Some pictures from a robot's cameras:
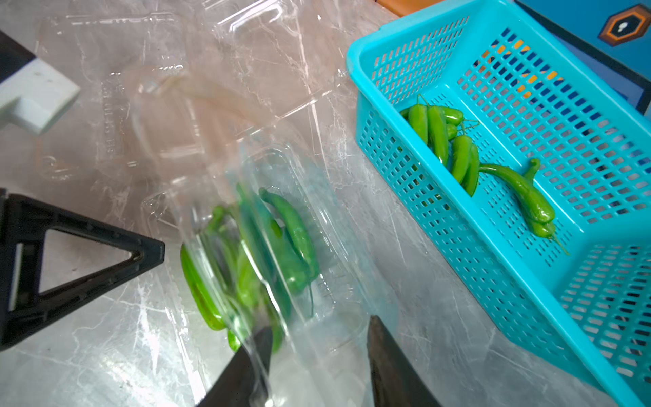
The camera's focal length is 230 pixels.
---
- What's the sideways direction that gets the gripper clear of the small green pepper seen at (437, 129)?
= left
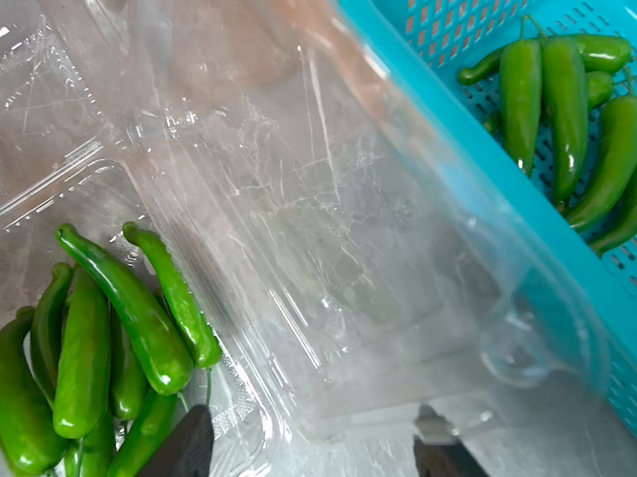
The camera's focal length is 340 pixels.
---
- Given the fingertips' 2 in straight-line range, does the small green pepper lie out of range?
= Yes
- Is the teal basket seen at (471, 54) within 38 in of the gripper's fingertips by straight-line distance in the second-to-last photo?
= Yes
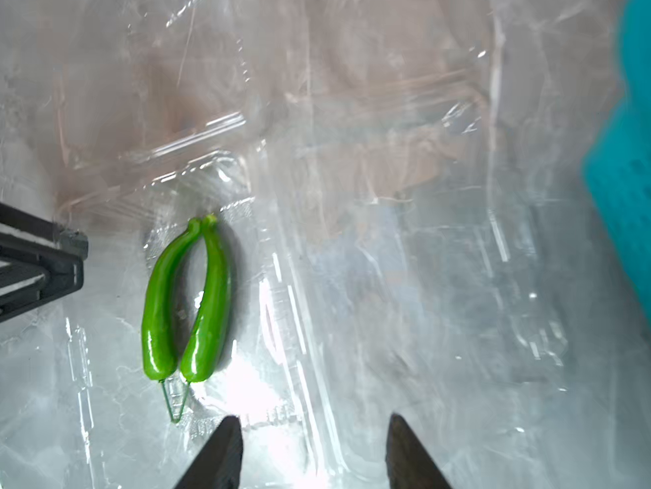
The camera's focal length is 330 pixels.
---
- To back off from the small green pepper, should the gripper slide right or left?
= right
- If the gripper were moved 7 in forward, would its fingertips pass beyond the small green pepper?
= Yes
